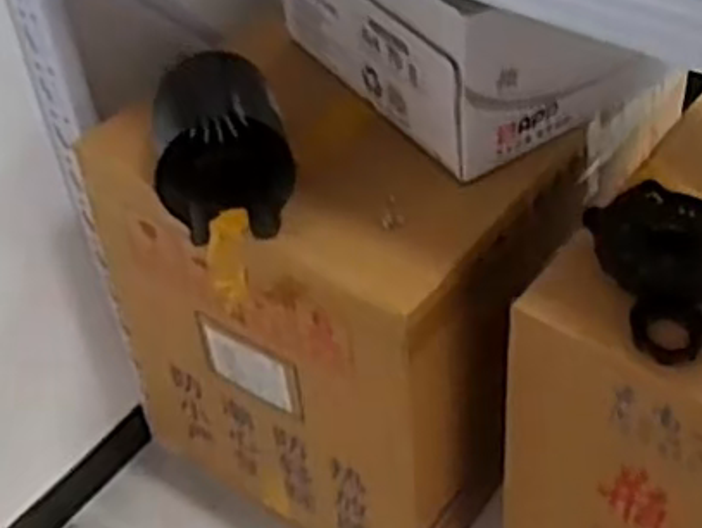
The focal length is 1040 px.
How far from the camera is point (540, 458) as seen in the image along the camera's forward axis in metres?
0.957

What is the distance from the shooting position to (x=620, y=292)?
32.43 inches

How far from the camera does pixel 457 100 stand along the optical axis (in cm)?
89.3

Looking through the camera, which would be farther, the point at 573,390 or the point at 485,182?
the point at 485,182

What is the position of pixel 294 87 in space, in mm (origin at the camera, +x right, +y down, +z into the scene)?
(-67, -215, 1253)

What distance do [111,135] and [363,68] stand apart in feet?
0.817

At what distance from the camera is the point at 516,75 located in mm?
890

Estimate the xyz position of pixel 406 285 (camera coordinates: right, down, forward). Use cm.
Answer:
(4.7, 1.7, 86.9)

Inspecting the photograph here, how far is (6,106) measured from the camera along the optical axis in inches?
42.70

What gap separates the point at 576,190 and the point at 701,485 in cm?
31.5

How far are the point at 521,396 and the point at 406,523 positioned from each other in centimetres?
24.8

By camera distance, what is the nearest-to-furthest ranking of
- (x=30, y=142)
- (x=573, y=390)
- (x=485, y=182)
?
1. (x=573, y=390)
2. (x=485, y=182)
3. (x=30, y=142)

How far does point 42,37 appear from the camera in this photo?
1035 mm

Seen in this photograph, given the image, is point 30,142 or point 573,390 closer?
point 573,390

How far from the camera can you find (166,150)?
85.1cm

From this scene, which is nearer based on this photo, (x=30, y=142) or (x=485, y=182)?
(x=485, y=182)

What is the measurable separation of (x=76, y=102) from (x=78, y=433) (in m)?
0.484

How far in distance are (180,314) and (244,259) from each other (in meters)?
0.173

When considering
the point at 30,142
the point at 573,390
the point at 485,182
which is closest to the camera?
the point at 573,390

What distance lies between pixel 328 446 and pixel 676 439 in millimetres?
389

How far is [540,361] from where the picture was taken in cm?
85.4

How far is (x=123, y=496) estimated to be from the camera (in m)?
1.459

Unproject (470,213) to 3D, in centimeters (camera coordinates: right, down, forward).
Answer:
(10.8, -4.6, 92.9)
